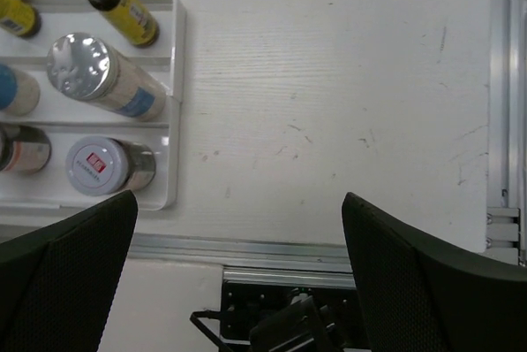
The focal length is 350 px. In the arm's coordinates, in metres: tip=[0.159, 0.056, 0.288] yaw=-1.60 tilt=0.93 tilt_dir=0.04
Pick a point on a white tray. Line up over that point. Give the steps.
White tray: pixel (69, 120)
Spot straight below the gripper: (270, 184)
Error right in the picture ≈ -0.261 m
Error up in the picture ≈ 0.080 m
Picture right, in the arm's axes = (cos(yaw), sin(yaw)) = (cos(-1.60), sin(-1.60)) = (-0.029, -1.000)
Picture up, in the arm's axes = (-sin(yaw), cos(yaw)) = (1.000, -0.029)
Move = error right · picture right + error up · picture up = -0.261 · (-0.029, -1.000) + 0.080 · (1.000, -0.029) = (0.088, 0.259) m
Target = tip + move = (0.159, 0.056) + (0.088, 0.259) = (0.247, 0.315) m
Length of the move = √(0.088² + 0.259²) = 0.274 m
Lined up before moving (within 0.02 m)? 0.274 ≥ 0.02, so no
